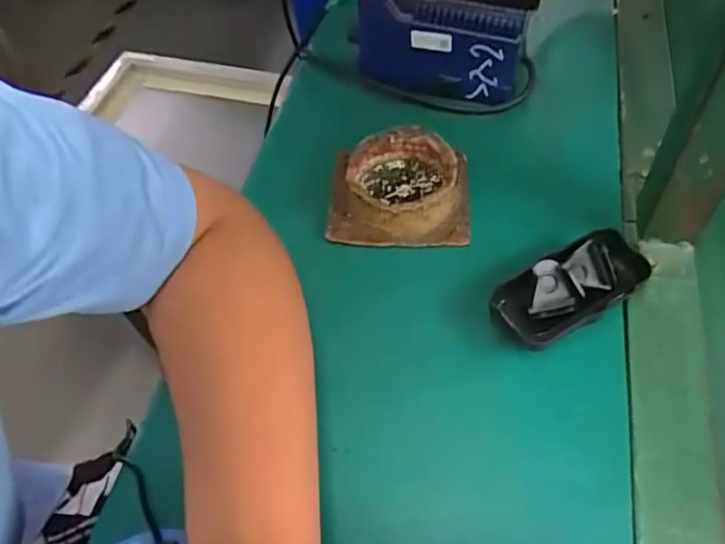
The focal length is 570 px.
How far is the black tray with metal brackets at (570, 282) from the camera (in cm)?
40.0
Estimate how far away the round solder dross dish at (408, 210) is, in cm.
46.6
